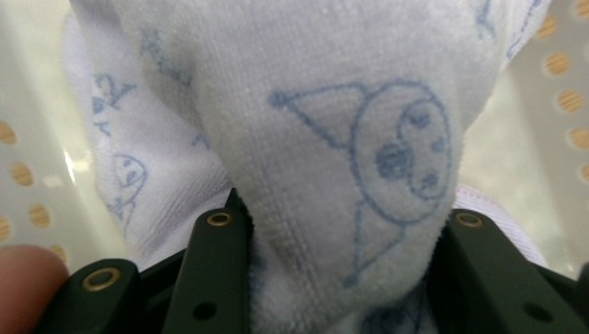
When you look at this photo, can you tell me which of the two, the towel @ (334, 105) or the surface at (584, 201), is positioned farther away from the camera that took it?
The surface at (584, 201).
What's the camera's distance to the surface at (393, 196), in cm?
6.1 centimetres.
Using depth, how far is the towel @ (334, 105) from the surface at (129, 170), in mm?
71 millimetres.
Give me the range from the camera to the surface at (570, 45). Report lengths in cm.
10.9 centimetres.
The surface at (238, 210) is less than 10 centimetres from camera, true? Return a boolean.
True
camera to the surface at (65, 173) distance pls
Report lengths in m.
0.122 metres.
